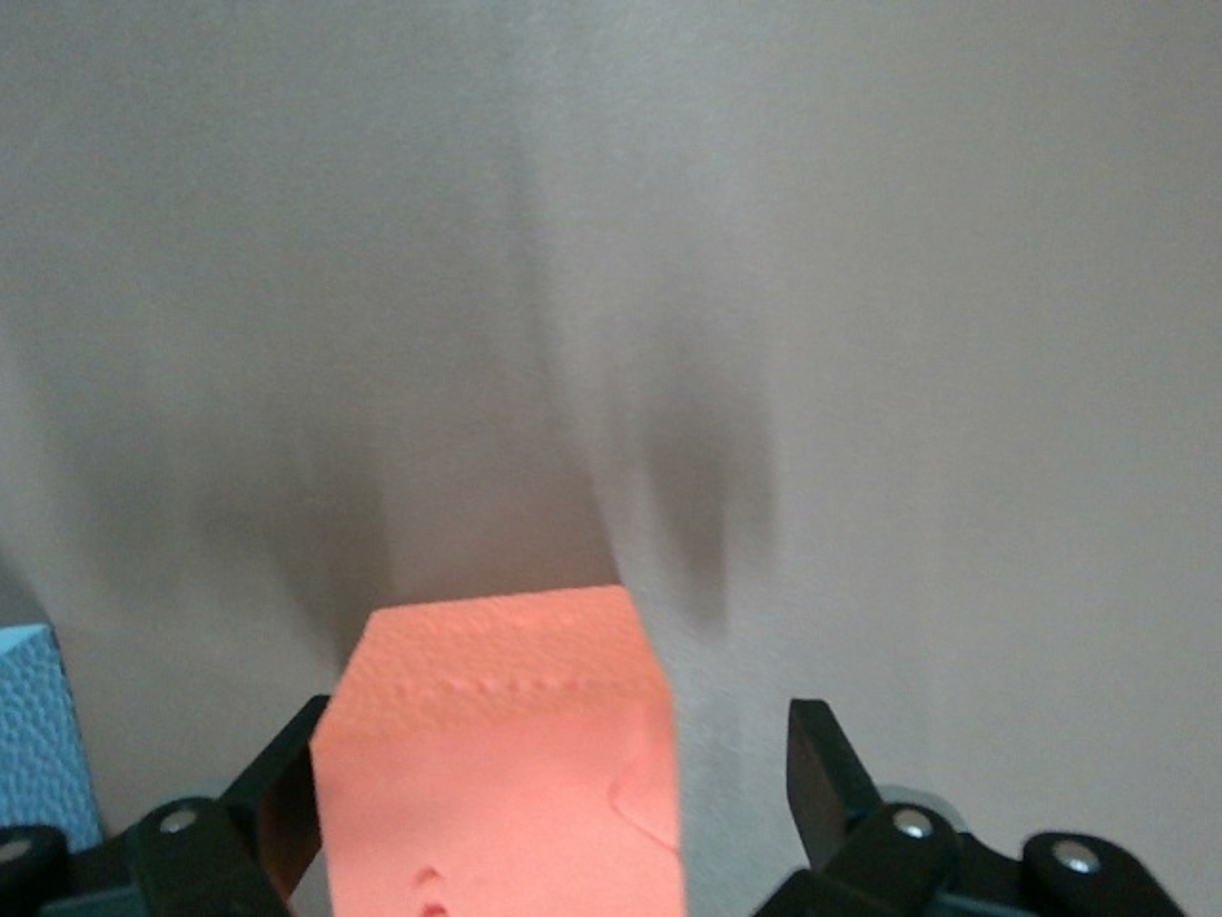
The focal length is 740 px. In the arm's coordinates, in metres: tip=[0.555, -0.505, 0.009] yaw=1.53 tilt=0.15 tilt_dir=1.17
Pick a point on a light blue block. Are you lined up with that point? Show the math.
Light blue block: pixel (44, 772)
Going straight down, the gripper lands at: (570, 746)
Gap right in the image: about -0.112 m
Gap up in the image: about -0.001 m
Image right, in the arm's axes = (cos(yaw), sin(yaw)) = (cos(1.53), sin(1.53)) = (0.041, 0.999)
Image up, in the arm's axes = (-sin(yaw), cos(yaw)) = (-0.999, 0.041)
Move = gap right * image right + gap up * image up = -0.112 * (0.041, 0.999) + (-0.001) * (-0.999, 0.041) = (-0.004, -0.112) m
New position = tip + move = (0.555, -0.505) + (-0.004, -0.112) = (0.551, -0.617) m
Distance to move = sqrt((-0.004)^2 + (-0.112)^2) = 0.112 m
Lined up (within 0.02 m)? 0.112 >= 0.02, so no
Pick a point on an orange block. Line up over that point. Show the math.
Orange block: pixel (493, 744)
Going straight down, the gripper lands at: (570, 746)
Gap right in the image: about -0.014 m
Gap up in the image: about 0.025 m
Image right, in the arm's axes = (cos(yaw), sin(yaw)) = (cos(1.53), sin(1.53)) = (0.041, 0.999)
Image up, in the arm's axes = (-sin(yaw), cos(yaw)) = (-0.999, 0.041)
Move = gap right * image right + gap up * image up = -0.014 * (0.041, 0.999) + 0.025 * (-0.999, 0.041) = (-0.026, -0.013) m
New position = tip + move = (0.555, -0.505) + (-0.026, -0.013) = (0.529, -0.518) m
Distance to move = sqrt((-0.026)^2 + (-0.013)^2) = 0.029 m
Lined up before the move (within 0.02 m)? 0.029 >= 0.02, so no
